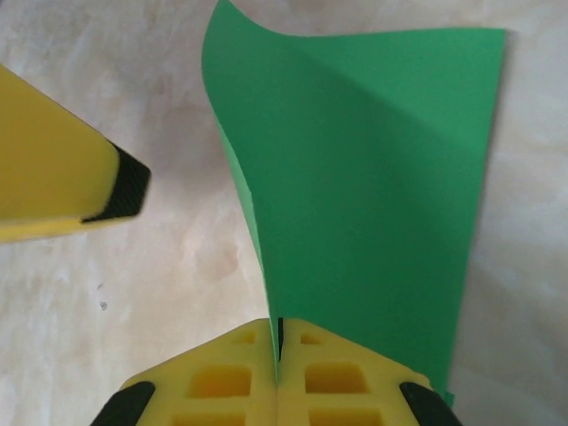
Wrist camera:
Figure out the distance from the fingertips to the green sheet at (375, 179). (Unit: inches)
2.1 in from the fingertips.
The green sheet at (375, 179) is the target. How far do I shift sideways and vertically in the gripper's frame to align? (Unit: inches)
It's 1.1 in right and 1.0 in up in the gripper's frame.
